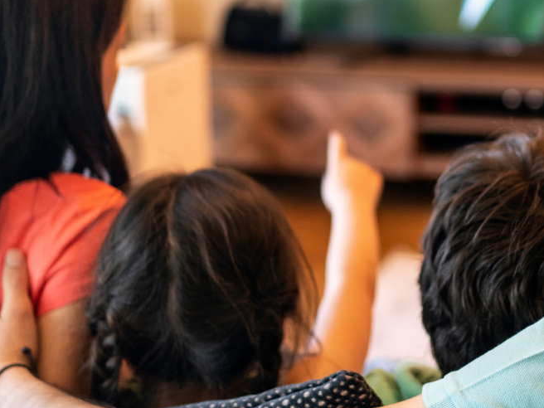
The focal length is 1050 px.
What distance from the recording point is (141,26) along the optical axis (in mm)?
4005

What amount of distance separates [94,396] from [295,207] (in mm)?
2647

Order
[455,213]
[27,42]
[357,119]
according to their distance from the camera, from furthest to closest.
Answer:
[357,119]
[27,42]
[455,213]

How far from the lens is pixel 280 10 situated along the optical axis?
13.3ft

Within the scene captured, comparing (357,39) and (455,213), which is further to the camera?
(357,39)

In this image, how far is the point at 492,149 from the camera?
109 centimetres

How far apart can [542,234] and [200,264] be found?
0.34 metres

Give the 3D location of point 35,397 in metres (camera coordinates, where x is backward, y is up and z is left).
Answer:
(-1.08, -0.19, 0.24)

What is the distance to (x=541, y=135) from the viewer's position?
3.64 ft

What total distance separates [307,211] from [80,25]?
2535mm

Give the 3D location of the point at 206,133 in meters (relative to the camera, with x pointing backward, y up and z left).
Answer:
(-3.73, 0.25, 0.23)

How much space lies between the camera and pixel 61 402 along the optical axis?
1053 millimetres

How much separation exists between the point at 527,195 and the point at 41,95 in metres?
0.57

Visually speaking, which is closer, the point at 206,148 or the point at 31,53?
the point at 31,53

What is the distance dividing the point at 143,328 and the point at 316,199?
2789mm

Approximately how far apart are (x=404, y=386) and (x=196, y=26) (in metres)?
3.34

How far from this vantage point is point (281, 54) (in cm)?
396

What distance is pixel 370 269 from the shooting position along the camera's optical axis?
1.50 meters

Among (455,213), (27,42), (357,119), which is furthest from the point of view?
(357,119)

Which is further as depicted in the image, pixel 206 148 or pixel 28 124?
pixel 206 148

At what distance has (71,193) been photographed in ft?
4.06

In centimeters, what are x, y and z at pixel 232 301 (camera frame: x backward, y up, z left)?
(-108, -10, 4)

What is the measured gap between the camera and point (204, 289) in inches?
42.4
